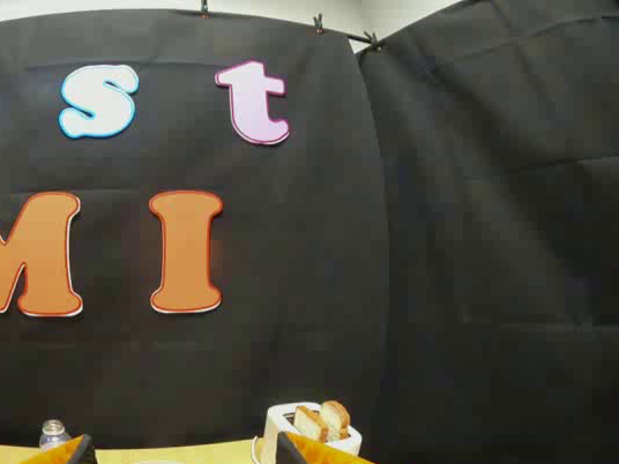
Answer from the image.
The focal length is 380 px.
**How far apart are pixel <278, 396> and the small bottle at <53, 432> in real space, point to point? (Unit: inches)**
About 23.2 in.

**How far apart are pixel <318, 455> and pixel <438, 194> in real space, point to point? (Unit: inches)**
About 36.5 in.

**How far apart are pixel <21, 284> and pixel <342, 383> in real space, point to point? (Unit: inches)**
About 35.2 in.

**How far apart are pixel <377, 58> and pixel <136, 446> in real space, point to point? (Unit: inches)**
About 59.5 in.

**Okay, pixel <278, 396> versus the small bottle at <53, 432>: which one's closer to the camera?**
The small bottle at <53, 432>.

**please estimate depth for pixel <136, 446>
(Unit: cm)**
About 69.9 cm.

